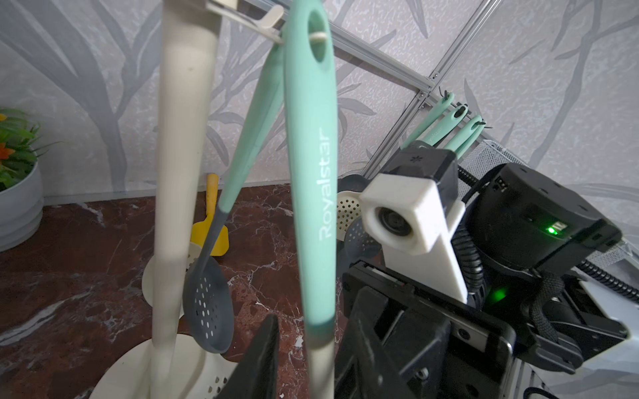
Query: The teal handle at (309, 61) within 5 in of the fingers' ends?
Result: yes
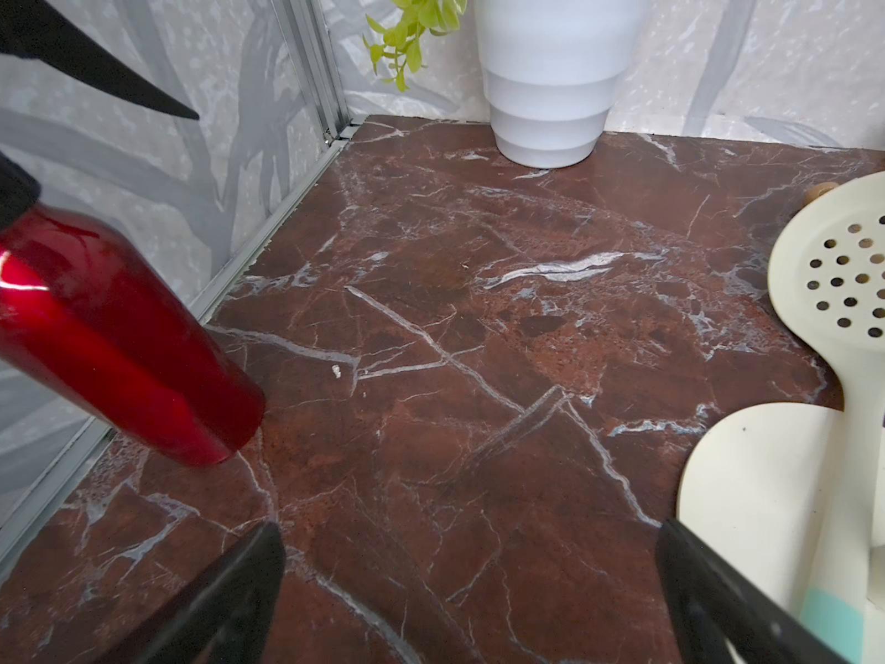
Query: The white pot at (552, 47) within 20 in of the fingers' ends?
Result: yes
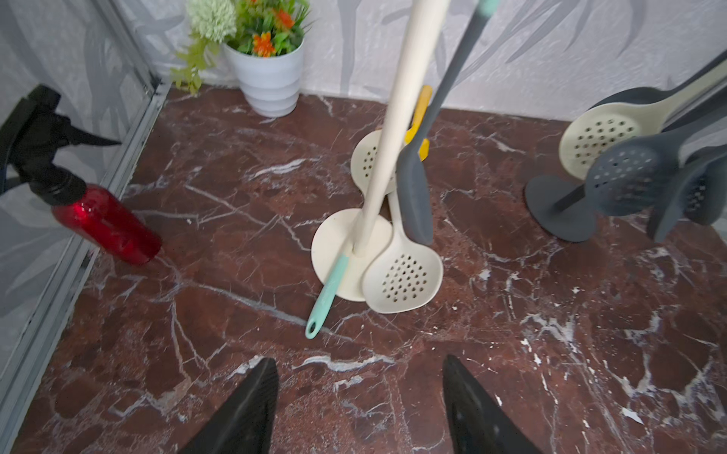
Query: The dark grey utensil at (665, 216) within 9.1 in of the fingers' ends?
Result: no
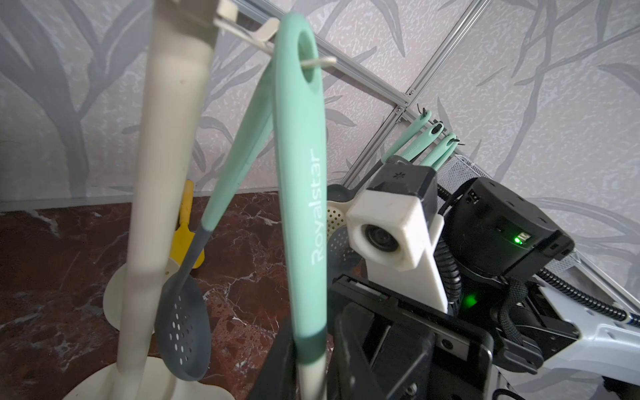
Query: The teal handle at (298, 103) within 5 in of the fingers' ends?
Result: yes
